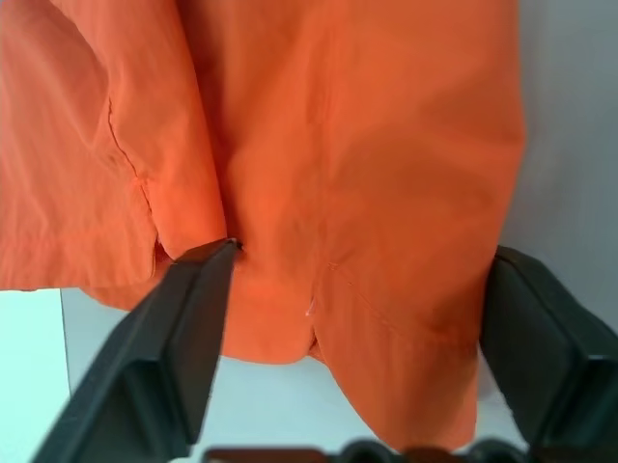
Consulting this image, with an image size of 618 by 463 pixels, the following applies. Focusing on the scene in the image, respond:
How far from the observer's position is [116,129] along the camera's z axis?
0.11m

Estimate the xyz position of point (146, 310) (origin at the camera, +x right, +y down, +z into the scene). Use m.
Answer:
(-0.029, 0.014, 0.068)

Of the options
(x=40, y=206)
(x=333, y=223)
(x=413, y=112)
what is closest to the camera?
(x=413, y=112)

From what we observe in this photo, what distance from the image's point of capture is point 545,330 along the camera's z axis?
0.07m

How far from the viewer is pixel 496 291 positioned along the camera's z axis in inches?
3.08

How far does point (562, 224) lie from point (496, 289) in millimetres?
23

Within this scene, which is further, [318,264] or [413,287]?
[318,264]

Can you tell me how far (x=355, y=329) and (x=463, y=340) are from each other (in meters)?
0.03

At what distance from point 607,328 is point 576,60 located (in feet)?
0.17

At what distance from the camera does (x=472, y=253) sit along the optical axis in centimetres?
7.9

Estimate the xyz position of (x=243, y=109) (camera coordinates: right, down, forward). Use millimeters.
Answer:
(-18, -35, 108)

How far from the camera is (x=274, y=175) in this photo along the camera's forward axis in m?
0.11

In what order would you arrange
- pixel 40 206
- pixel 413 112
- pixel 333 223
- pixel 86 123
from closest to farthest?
pixel 413 112, pixel 333 223, pixel 86 123, pixel 40 206

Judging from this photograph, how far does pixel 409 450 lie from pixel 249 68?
96mm

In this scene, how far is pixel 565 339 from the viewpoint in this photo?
0.208 ft

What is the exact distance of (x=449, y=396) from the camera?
8.6 cm

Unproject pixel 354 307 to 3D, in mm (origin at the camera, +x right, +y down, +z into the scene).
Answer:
(12, 19, 96)

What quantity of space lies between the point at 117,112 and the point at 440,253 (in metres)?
0.10

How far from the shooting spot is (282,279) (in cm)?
11.5

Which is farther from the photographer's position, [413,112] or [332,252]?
[332,252]

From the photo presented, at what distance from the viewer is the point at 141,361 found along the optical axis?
2.38 inches

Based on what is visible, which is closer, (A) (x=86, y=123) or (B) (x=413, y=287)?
(B) (x=413, y=287)

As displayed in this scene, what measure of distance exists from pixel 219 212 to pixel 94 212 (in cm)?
7.3
